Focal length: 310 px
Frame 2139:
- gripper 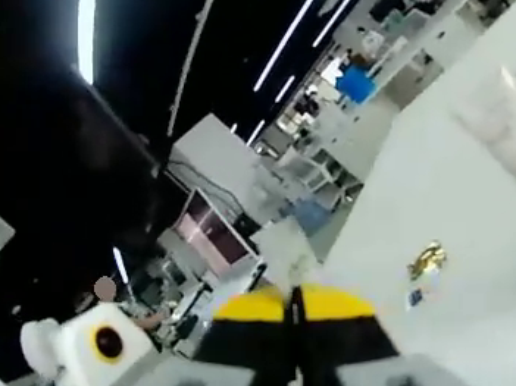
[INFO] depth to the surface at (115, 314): 0.6 feet.
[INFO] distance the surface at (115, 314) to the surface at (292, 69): 19.7 feet.
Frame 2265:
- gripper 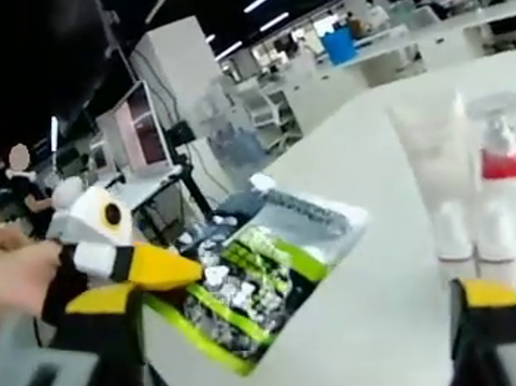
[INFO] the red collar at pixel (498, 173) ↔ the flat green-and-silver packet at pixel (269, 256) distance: 0.5 feet.
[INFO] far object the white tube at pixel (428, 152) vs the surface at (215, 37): The surface at (215, 37).
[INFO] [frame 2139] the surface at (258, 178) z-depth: 15.1 feet.
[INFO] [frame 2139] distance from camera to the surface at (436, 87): 3.0 feet.
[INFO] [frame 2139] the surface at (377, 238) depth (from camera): 2.0 feet.
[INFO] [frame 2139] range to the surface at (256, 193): 16.2 feet.
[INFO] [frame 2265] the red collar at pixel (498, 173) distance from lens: 0.5 feet.
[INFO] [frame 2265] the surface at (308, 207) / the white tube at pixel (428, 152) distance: 0.3 feet.
